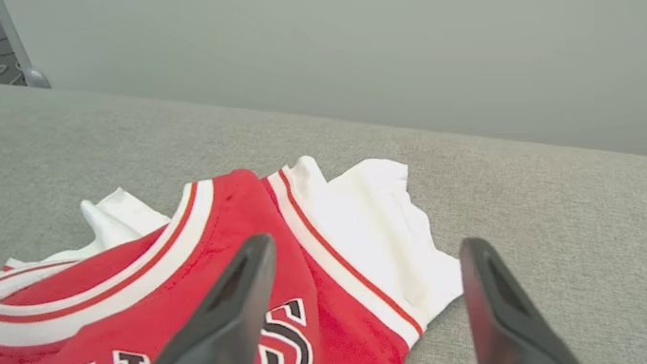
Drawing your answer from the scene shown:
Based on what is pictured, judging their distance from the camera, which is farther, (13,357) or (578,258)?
(578,258)

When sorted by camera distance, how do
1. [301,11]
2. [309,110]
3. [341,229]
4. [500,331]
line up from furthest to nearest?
[309,110] > [301,11] > [341,229] > [500,331]

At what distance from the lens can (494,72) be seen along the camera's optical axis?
0.575 meters

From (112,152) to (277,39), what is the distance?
1.083 ft

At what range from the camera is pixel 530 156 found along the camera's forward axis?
1.312 ft

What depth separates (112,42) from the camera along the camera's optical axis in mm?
756

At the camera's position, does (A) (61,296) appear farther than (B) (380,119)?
No

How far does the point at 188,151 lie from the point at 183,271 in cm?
16.5

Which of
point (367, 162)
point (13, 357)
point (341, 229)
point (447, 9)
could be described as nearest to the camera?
point (13, 357)

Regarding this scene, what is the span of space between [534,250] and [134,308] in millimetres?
238

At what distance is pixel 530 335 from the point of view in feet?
0.247

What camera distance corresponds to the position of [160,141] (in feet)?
1.343

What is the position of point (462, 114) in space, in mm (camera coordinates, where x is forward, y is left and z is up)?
(623, -188, 90)

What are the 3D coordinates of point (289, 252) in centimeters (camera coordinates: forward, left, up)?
(25.3, 1.8, -3.9)

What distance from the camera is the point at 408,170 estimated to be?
1.214ft

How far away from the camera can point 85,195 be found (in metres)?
0.345

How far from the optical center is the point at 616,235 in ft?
0.995

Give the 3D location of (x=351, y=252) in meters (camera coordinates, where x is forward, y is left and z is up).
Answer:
(0.270, -0.017, -0.042)

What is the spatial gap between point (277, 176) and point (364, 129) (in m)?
0.144

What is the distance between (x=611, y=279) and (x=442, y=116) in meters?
0.394

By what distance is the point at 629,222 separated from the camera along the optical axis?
1.036 ft

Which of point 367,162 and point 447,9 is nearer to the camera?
point 367,162

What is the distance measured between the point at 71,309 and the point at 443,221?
0.225 metres
